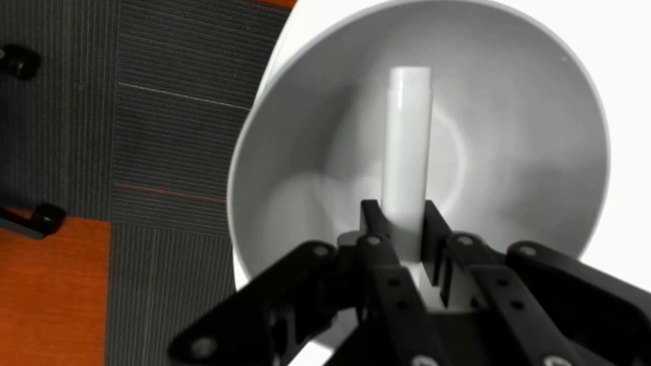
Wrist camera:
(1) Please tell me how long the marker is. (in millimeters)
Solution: Estimated 67 mm.
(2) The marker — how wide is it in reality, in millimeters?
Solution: Just about 18 mm.
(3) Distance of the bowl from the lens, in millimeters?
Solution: Looks like 181 mm.
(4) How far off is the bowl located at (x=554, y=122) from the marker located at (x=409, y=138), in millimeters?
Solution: Best guess: 87 mm.
